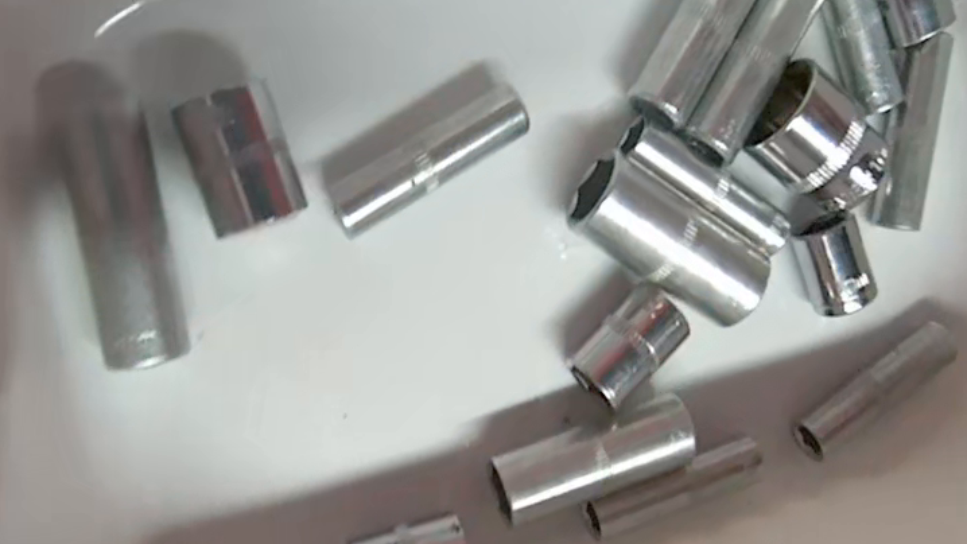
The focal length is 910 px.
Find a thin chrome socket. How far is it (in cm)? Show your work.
Location: (927, 348)
Edge pixels: (803, 447), (948, 334)
Size in the image = √((948 - 803)² + (447 - 334)²) = 184 px
Actual size ≈ 4.9 cm
Depth = focal length · actual size / size in the image = 910 · 4.9 / 184 = 24.2 cm
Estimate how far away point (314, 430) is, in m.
0.203
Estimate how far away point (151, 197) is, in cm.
17.9
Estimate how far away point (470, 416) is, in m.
0.212
